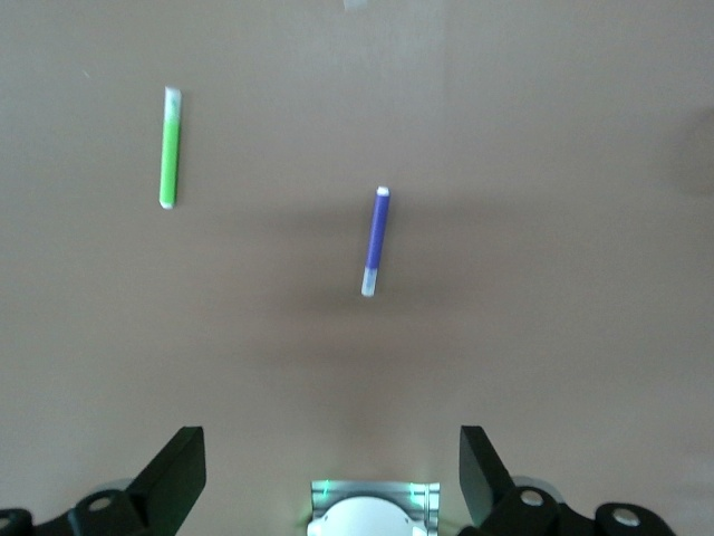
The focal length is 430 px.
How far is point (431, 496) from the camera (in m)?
0.634
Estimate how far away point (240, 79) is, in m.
0.449
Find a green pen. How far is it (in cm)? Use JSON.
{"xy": [172, 106], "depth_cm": 46.2}
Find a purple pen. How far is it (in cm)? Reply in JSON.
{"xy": [383, 192], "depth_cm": 47.5}
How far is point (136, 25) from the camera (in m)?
0.436
